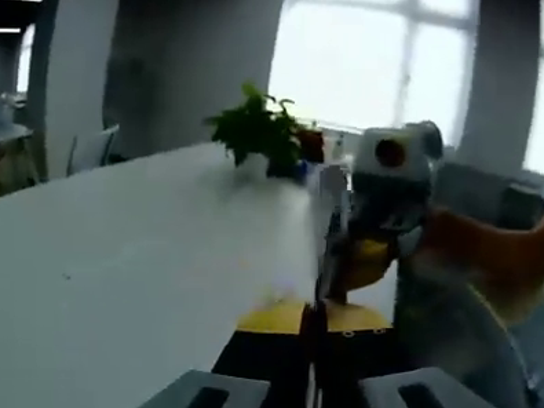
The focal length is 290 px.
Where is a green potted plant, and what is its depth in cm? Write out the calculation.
Pixel: (254, 127)
Opposite edges: (234, 162), (287, 112)
Size in the image = sqrt((287 - 234)**2 + (162 - 112)**2) = 73 px
Real size ~ 29.0 cm
Depth = focal length * real size / size in the image = 290 * 29.0 / 73 = 115.2 cm
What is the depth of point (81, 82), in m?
1.946
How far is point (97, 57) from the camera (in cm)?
200.7
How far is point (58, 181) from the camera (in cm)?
80.3
